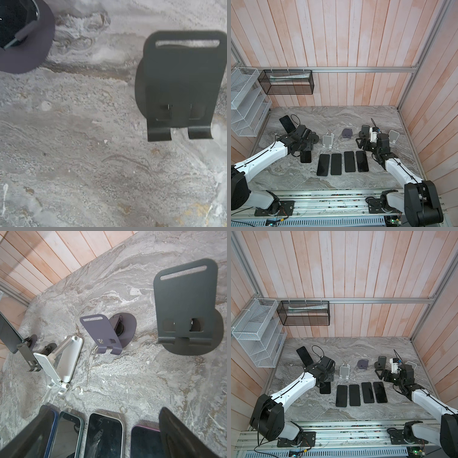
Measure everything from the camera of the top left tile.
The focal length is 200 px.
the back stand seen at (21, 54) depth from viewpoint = 25.3 cm
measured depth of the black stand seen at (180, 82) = 14.4 cm
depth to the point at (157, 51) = 13.3 cm
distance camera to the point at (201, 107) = 15.5 cm
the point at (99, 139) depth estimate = 21.8 cm
